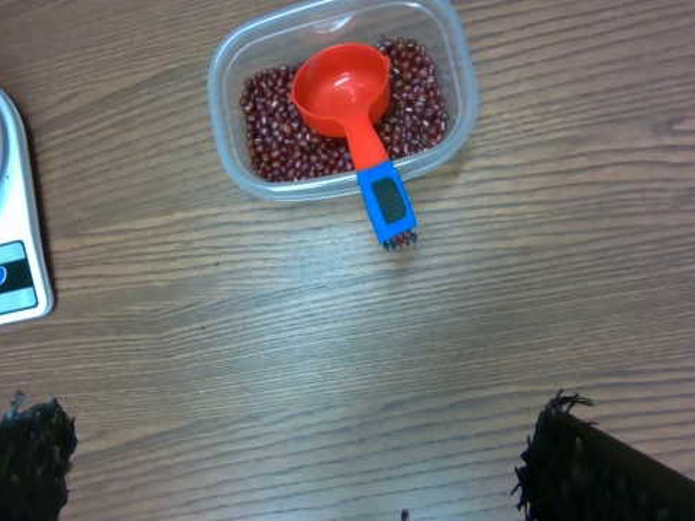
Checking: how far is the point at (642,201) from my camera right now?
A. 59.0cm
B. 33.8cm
B. 33.8cm
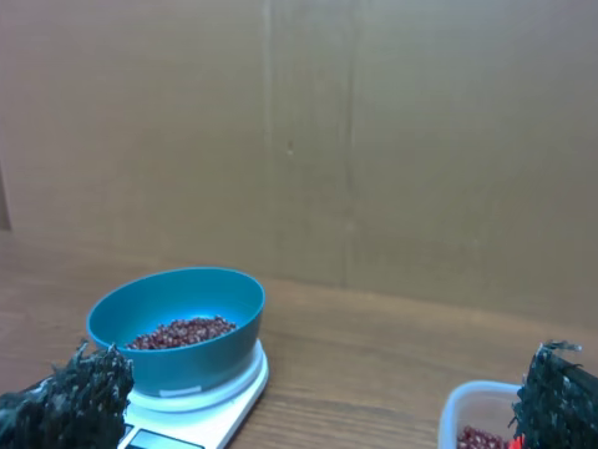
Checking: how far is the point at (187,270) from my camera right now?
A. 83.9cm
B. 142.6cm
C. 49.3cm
C. 49.3cm
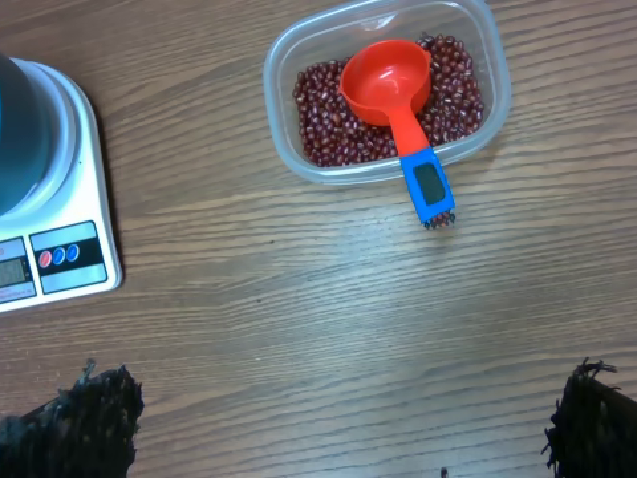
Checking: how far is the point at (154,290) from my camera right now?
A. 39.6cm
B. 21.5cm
A. 39.6cm
